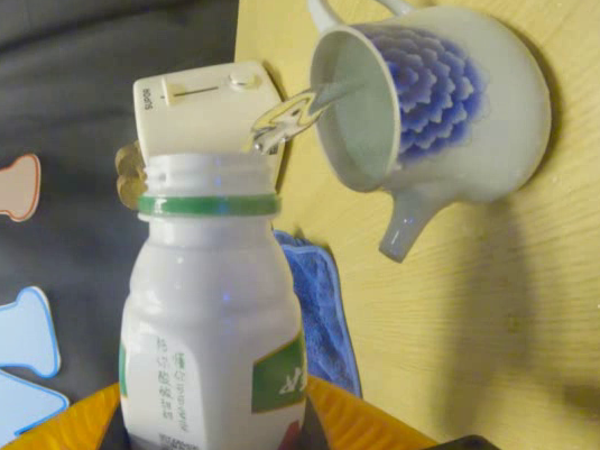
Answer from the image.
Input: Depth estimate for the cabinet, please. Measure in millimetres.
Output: no cabinet visible
